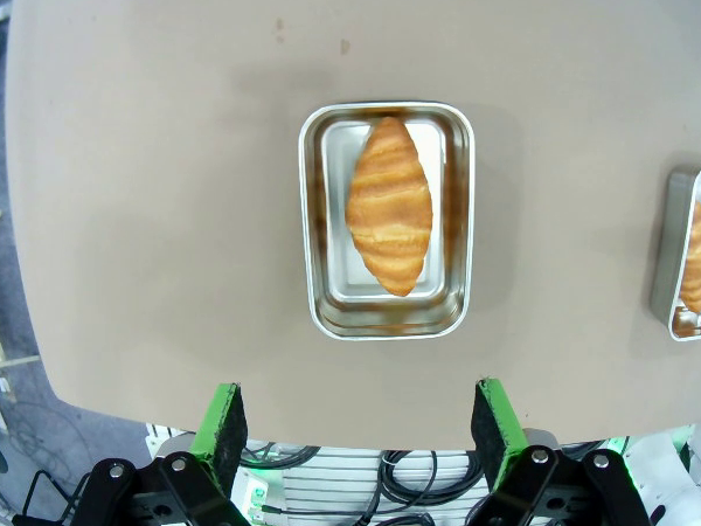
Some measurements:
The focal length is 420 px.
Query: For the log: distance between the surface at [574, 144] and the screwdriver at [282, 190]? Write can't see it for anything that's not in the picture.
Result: can't see it
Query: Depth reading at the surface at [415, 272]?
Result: 34.4 centimetres.
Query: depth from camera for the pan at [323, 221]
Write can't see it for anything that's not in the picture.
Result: 35.8 centimetres.
